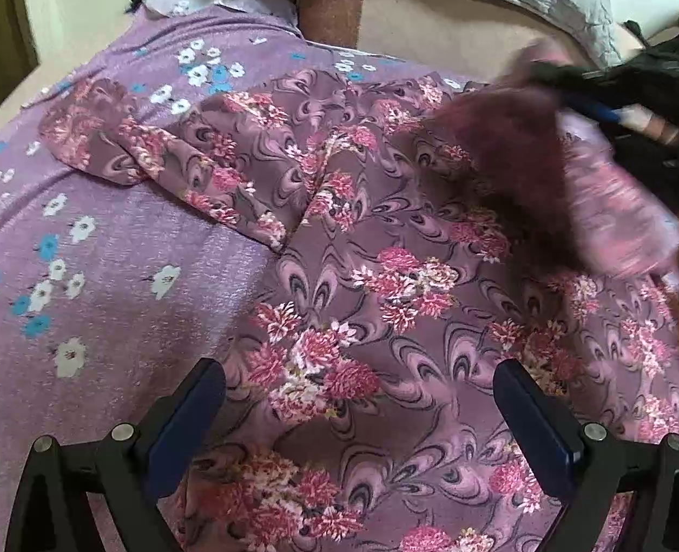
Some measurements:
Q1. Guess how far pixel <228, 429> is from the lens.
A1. 143 millimeters

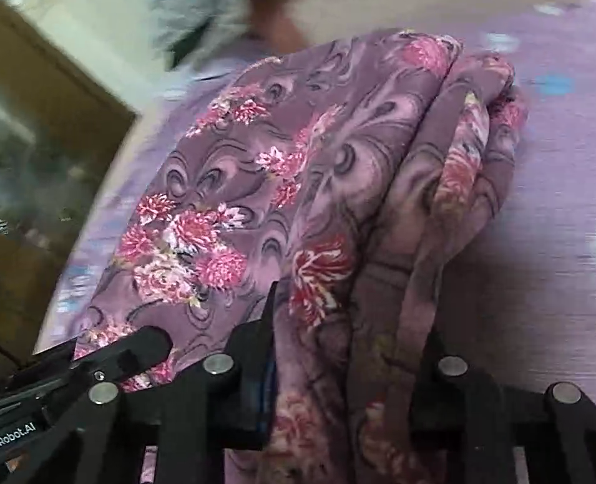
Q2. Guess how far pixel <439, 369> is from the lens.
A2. 79 millimeters

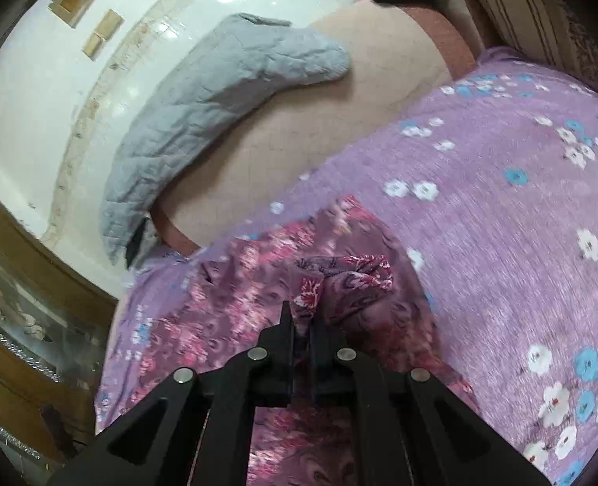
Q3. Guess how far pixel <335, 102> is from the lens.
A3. 329 millimeters

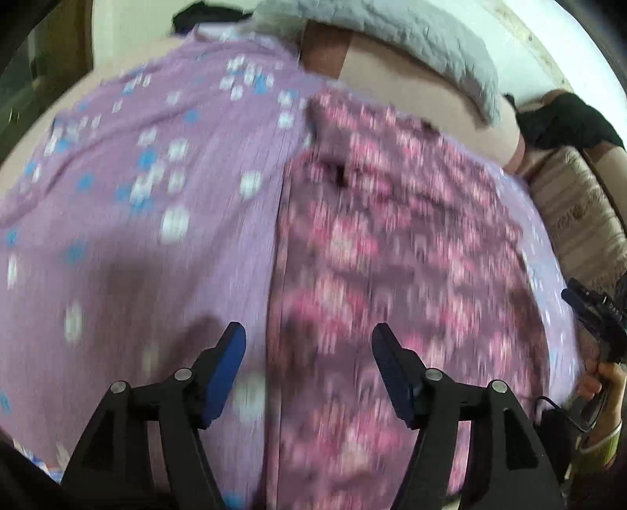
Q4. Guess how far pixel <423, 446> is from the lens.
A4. 43 millimeters

